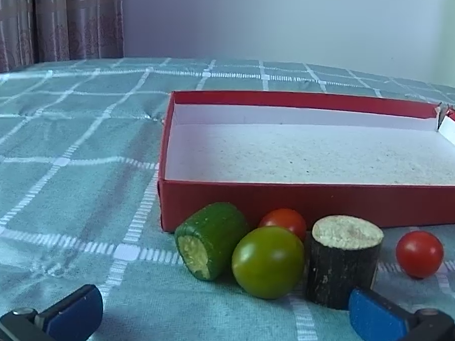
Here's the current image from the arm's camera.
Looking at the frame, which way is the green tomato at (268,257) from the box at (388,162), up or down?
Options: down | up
down
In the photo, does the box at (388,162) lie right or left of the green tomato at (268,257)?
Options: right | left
right
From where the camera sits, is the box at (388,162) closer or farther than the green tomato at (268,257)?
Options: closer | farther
farther
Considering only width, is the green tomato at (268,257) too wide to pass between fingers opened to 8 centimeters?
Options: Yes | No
No
